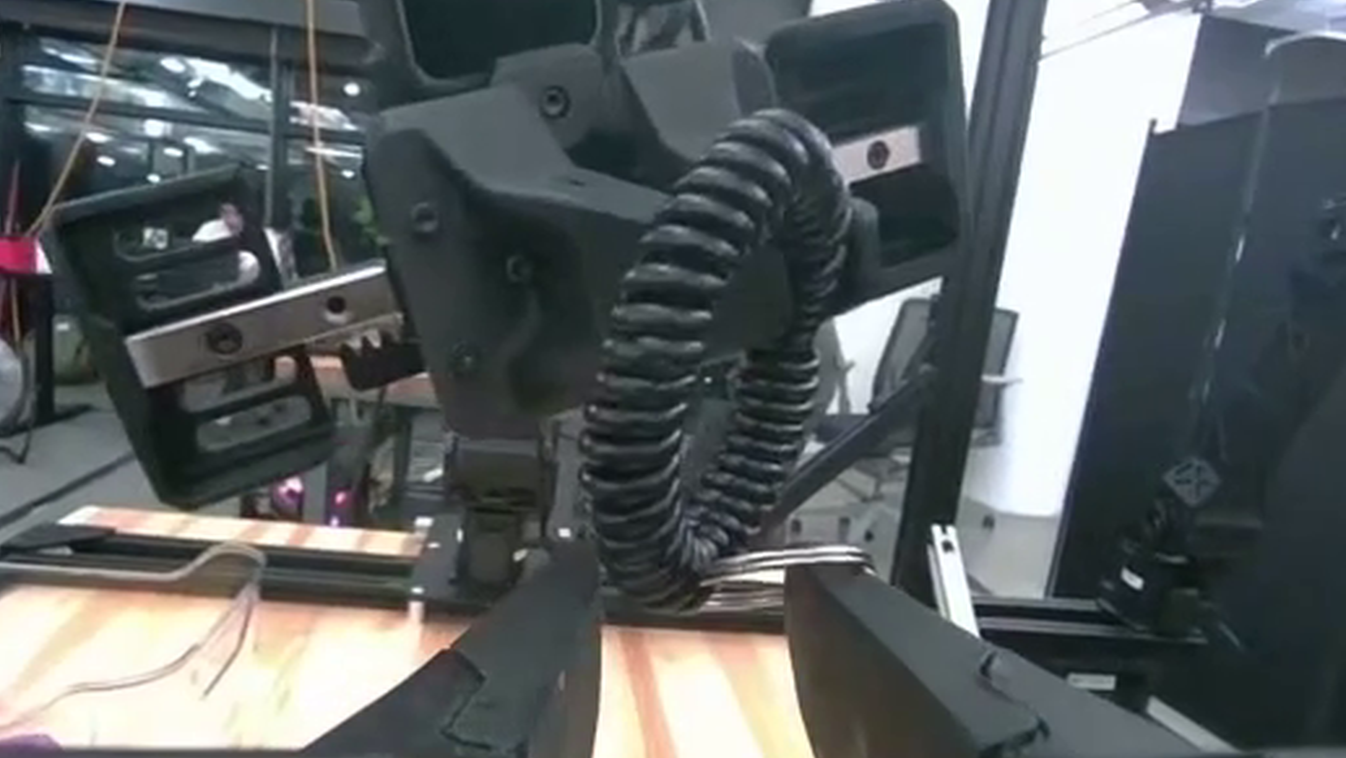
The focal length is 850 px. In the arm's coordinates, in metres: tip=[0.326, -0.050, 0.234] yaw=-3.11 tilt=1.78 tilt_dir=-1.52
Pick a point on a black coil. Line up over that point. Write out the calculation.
Black coil: at (764, 194)
Spot straight below the gripper: (700, 584)
Offset right in the picture ≈ 0.003 m
Offset up in the picture ≈ 0.002 m
Picture right, in the arm's axes = (cos(yaw), sin(yaw)) = (cos(-3.11), sin(-3.11)) = (-1.000, -0.032)
Picture up, in the arm's axes = (-sin(yaw), cos(yaw)) = (0.032, -1.000)
Move = offset right × picture right + offset up × picture up = 0.003 × (-1.000, -0.032) + 0.002 × (0.032, -1.000) = (-0.003, -0.002) m
Goal = tip + move = (0.326, -0.050) + (-0.003, -0.002) = (0.323, -0.052) m
Length of the move = √((-0.003)² + (-0.002)²) = 0.004 m
Already lined up (within 0.02 m)? 0.004 < 0.02, so yes
